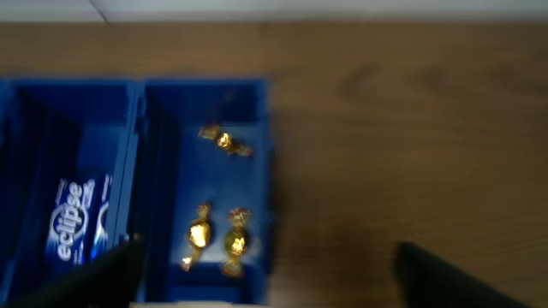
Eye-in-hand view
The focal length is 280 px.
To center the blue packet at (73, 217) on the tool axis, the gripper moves 17.4 cm to the left and 8.6 cm down.
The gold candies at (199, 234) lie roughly 17.0 cm from the fingertips.
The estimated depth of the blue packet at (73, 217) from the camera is 24.0 cm.
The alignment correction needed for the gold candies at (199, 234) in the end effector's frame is 6.8 cm to the left and 10.7 cm down.
